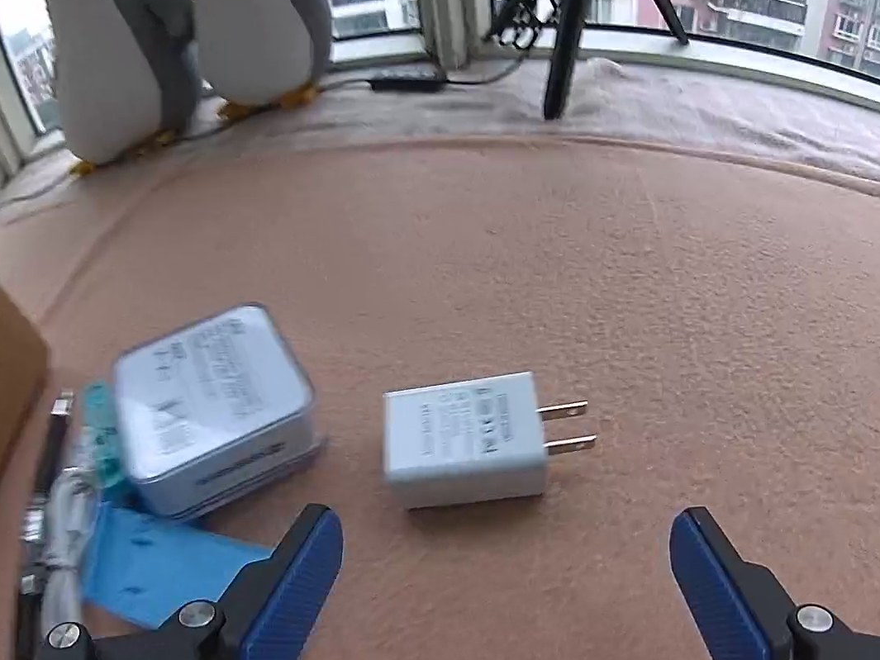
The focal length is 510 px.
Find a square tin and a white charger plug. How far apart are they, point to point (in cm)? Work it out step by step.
Square tin: at (212, 410), depth ≈ 14.6 cm
White charger plug: at (465, 439), depth ≈ 14.6 cm
Offset in the image plane ≈ 8.3 cm
Depth offset = 14.6 − 14.6 = 0.0 cm
Total distance = √(offset in the image plane² + depth offset²) = √(8.3² + 0.0²) = 8.3 cm
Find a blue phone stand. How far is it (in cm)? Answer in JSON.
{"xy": [159, 566], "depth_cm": 12.9}
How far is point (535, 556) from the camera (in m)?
0.147
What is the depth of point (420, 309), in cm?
21.0
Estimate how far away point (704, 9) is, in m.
0.371
